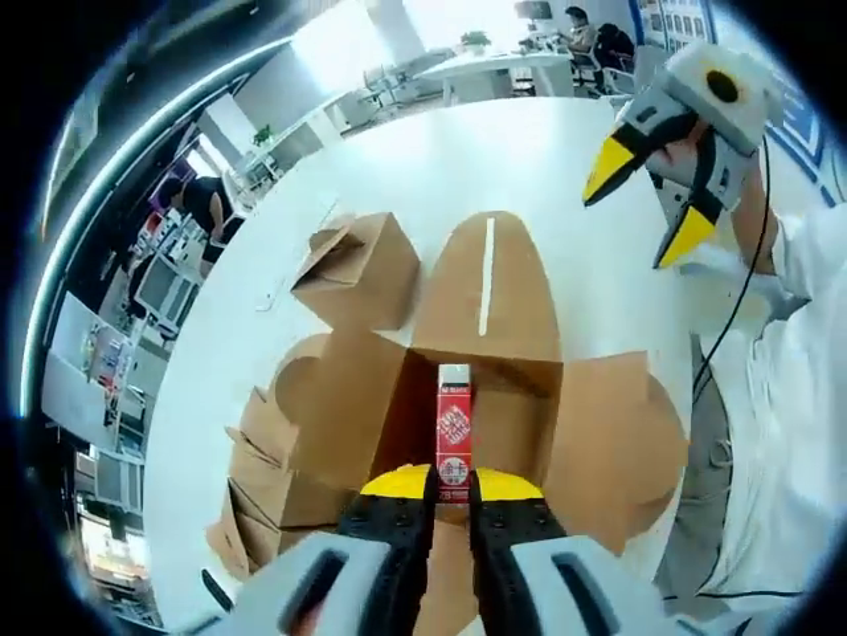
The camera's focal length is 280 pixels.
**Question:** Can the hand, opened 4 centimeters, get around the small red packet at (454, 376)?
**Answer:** yes

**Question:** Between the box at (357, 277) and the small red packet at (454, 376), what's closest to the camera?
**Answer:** Closer: the small red packet

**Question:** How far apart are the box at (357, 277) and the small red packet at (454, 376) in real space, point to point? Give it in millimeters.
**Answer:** My estimate is 140 millimeters.

